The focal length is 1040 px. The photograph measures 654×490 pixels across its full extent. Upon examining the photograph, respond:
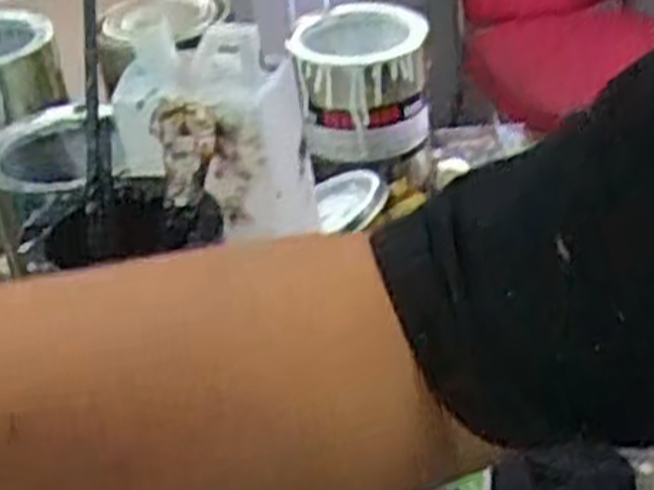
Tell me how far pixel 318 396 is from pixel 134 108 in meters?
0.331

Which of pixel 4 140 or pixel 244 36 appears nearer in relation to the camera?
pixel 244 36

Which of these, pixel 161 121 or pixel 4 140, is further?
pixel 4 140

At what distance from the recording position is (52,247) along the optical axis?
58.7 centimetres

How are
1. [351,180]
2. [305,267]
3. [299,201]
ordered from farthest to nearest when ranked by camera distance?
[351,180], [299,201], [305,267]

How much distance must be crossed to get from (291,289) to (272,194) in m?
0.309

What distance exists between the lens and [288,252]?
0.335 m

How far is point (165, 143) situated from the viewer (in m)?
0.564

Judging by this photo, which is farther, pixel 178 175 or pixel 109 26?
pixel 109 26

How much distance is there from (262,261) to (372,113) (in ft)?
1.622

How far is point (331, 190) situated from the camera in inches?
30.53

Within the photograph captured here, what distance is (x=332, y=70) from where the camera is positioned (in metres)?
0.796

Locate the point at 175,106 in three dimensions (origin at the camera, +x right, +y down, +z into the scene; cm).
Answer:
(-8.0, -7.4, 55.5)

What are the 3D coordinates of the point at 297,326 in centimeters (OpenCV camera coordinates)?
(-0.9, 2.4, 31.1)

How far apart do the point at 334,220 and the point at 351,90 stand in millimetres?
107

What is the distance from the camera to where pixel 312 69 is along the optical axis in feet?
2.610

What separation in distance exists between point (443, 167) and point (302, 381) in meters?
0.632

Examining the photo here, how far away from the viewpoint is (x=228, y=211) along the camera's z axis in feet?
1.985

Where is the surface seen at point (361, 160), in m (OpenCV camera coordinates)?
(0.026, -0.065, 0.800)

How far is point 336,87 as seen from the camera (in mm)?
802

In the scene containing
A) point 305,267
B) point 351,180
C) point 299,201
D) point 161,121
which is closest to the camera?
point 305,267

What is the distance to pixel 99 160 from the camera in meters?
0.587

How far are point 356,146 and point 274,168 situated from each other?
0.202 m
